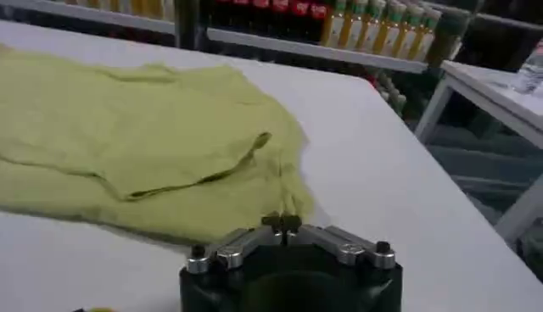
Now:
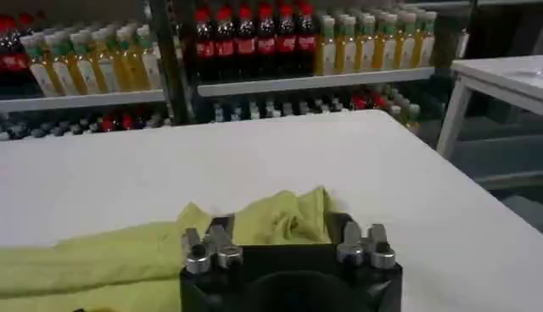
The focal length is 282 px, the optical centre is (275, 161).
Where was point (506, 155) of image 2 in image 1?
[473, 166]
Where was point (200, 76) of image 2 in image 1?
[211, 19]
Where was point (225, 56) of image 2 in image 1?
[239, 4]
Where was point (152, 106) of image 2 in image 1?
[160, 36]
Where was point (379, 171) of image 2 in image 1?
[347, 117]
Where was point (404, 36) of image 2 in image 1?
[408, 27]
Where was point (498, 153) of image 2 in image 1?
[467, 162]
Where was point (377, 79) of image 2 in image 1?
[375, 62]
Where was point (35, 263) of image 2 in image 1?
[64, 111]
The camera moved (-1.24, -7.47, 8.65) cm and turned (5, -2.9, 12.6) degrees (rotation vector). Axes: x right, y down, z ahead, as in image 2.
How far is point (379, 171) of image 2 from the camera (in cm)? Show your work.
Match in image 1: (347, 117)
Lens distortion: small
With the camera's turn undone = (347, 117) rotated by (-5, 2.9, -12.6) degrees = (353, 125)
Disparity in y = 125 − 171 = -46 px
Pixels from centre = 125 − 161 = -36 px
Depth = (focal length × move down − pixels from centre × move ahead) / disparity = (282 × (-7.47) − (-36) × 8.65) / (-46) = (-2106.54 − (-311.4)) / (-46) = -1795.14 / (-46) = 39.0 cm
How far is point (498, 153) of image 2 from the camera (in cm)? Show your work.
Match in image 1: (467, 162)
Lens distortion: small
With the camera's turn undone = (467, 162) rotated by (-5, 2.9, -12.6) degrees = (486, 142)
Disparity in x = 486 − 498 = -12 px
Pixels from centre = 486 − 275 = 211 px
Depth = (focal length × move right − pixels from centre × move ahead) / disparity = (282 × (-1.24) − 211 × 8.65) / (-12) = (-349.68 − 1825.15) / (-12) = -2174.83 / (-12) = 181.2 cm
